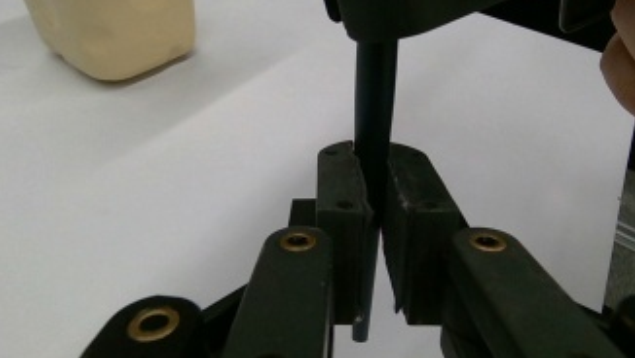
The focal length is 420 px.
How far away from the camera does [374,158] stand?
0.100m

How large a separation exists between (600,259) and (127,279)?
23.4 centimetres

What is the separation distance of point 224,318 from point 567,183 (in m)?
0.251

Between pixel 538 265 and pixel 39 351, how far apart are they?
17.6cm

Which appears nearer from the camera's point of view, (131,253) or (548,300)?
(548,300)

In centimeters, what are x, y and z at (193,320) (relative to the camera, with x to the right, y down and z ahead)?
(-1.7, 2.0, 5.9)

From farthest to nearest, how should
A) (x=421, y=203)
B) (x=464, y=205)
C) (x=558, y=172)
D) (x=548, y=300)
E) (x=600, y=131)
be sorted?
(x=600, y=131) > (x=558, y=172) > (x=464, y=205) > (x=421, y=203) > (x=548, y=300)

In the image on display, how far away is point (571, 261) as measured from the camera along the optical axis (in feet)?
0.699

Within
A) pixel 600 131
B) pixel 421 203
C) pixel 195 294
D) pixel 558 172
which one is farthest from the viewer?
pixel 600 131

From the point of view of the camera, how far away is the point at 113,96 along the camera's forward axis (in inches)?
10.70

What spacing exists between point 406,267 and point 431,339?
0.112m

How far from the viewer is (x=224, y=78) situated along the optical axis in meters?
0.297

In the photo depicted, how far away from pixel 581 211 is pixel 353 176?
0.206 metres

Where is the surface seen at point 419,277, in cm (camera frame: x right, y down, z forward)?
(2.0, 2.0, 8.3)

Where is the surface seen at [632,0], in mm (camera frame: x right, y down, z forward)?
(89, -50, 113)

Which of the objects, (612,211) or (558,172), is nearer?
(612,211)

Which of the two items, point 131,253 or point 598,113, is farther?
point 598,113

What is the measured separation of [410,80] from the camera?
1.042 feet

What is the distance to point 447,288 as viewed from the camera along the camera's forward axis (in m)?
0.081

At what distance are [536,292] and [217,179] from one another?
0.191m

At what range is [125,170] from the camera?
0.230 metres

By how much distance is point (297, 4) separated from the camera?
389 millimetres

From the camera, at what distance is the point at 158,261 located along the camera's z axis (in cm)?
19.4
